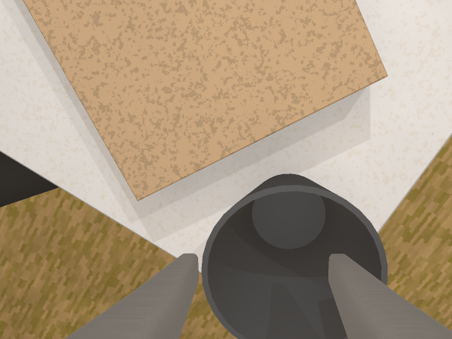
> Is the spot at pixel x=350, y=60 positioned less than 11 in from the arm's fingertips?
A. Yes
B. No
A.
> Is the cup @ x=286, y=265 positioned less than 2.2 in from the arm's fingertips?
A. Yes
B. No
B.
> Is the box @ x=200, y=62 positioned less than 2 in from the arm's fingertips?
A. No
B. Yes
A.
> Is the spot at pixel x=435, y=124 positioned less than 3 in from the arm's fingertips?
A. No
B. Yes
A.
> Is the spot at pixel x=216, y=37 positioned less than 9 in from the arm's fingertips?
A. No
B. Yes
B.
